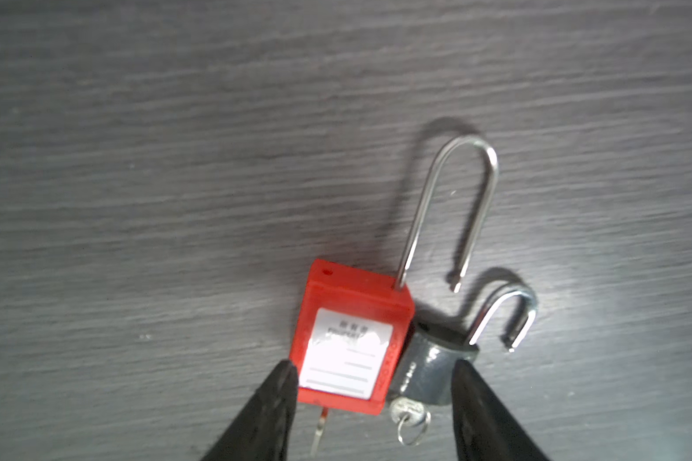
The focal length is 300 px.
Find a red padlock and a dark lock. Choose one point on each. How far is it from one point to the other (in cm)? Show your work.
Red padlock: at (358, 307), depth ≈ 10.1 cm
Dark lock: at (437, 346), depth ≈ 11.7 cm
Offset in the image plane ≈ 3.6 cm
Depth offset = 11.7 - 10.1 = 1.6 cm
Total distance = sqrt(offset in the image plane^2 + depth offset^2) = sqrt(3.6^2 + 1.6^2) = 3.9 cm
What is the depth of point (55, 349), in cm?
11.8
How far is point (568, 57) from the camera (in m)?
0.107
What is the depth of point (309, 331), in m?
0.102
